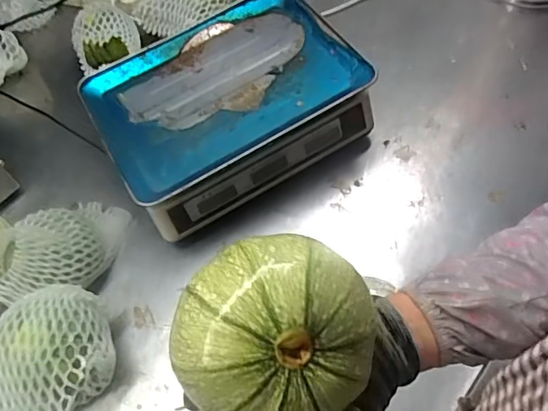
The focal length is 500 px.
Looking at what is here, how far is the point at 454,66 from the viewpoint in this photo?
76.4 centimetres

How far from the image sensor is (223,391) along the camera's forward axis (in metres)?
0.253

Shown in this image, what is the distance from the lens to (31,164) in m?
0.744

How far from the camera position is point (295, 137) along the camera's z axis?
0.624 metres

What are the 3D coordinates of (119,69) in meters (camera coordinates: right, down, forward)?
(-0.207, -0.182, 0.671)

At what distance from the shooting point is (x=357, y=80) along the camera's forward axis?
612mm

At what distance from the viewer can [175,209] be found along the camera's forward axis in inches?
23.57

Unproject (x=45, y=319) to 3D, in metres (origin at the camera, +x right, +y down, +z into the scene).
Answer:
(-0.229, 0.114, 0.503)

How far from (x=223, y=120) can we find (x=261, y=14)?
7.49 inches

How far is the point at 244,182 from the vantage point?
62.0 cm

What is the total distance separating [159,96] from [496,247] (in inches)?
17.54

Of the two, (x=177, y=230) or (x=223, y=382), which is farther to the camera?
(x=177, y=230)

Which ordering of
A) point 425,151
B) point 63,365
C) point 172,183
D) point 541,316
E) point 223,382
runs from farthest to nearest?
point 425,151
point 172,183
point 63,365
point 541,316
point 223,382

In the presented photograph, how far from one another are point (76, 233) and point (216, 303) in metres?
0.384

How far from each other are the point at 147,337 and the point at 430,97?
500 mm

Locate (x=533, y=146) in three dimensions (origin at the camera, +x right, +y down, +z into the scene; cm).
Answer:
(34.4, -7.8, 67.2)

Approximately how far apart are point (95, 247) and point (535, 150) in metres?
0.575

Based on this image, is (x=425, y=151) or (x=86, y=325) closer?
(x=86, y=325)

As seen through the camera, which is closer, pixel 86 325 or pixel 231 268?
pixel 231 268

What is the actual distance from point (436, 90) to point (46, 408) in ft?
2.069

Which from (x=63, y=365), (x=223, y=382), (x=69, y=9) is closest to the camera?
(x=223, y=382)

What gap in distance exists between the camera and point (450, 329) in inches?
13.99

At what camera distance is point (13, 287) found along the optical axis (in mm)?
574
